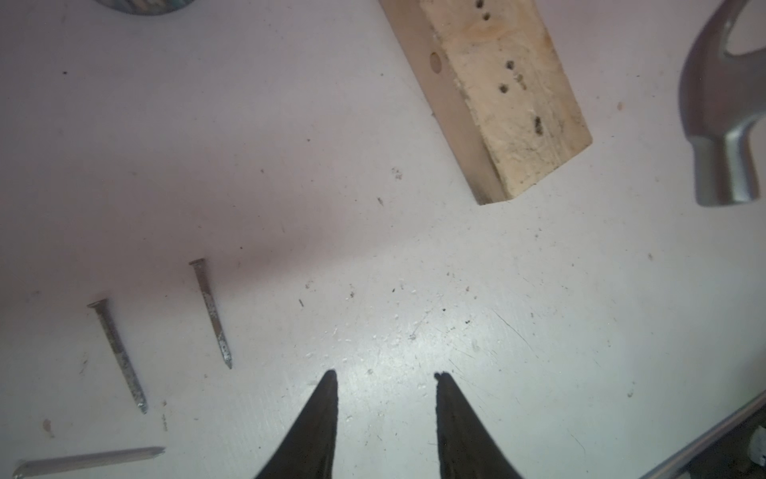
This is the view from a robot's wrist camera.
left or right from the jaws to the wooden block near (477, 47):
right
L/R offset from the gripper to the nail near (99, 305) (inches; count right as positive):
-6.4
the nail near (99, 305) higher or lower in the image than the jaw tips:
higher
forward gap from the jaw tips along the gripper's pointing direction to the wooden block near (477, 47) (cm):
14.0
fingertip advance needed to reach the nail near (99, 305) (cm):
5.7
